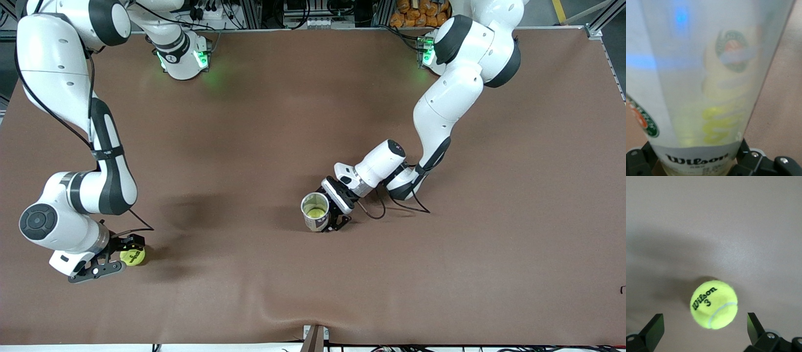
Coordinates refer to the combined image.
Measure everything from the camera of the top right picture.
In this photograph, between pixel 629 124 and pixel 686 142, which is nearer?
pixel 686 142

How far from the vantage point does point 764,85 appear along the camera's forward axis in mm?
250

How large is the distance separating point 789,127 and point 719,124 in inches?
5.91

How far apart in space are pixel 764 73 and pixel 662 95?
5.55 inches

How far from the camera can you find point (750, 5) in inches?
2.72

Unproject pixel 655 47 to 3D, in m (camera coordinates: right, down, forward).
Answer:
(-0.023, -0.016, 0.054)

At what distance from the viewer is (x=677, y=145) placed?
0.080 meters

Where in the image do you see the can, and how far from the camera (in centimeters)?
[699,73], 6.3 centimeters

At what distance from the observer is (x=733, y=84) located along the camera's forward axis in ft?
0.247

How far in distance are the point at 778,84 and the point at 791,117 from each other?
0.229 feet

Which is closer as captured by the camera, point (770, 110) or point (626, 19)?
point (626, 19)

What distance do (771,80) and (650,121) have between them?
233 millimetres

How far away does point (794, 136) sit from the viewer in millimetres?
181

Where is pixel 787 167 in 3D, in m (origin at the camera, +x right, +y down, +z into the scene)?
(0.049, 0.053, 0.096)

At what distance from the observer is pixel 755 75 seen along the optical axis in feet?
0.433

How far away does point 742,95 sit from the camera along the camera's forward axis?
0.095 meters

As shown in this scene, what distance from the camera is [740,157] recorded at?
0.125m

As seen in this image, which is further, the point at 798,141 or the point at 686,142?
the point at 798,141
